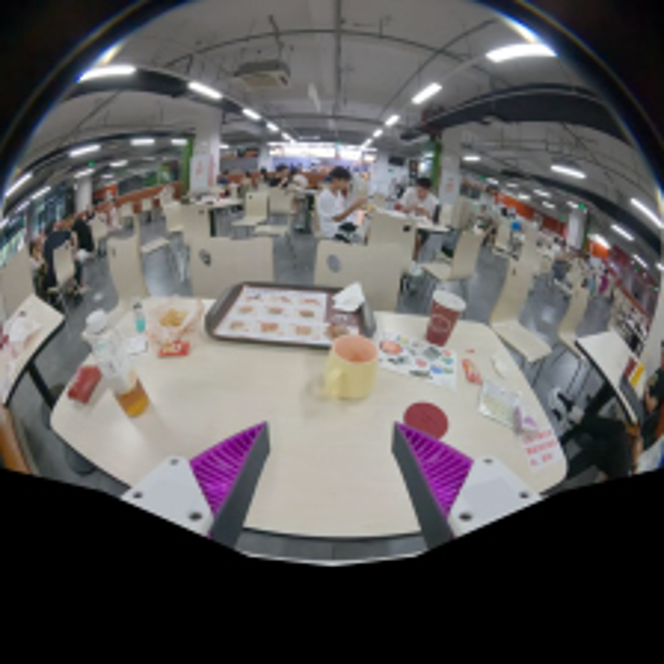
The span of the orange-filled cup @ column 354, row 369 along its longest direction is 0.117 meters.
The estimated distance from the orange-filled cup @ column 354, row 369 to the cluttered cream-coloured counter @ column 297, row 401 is 0.123 meters.
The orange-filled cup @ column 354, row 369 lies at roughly 0.431 meters from the camera.
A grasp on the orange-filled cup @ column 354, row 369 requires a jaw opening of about 0.082 meters.
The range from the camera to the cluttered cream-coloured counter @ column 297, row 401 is 0.461 meters.
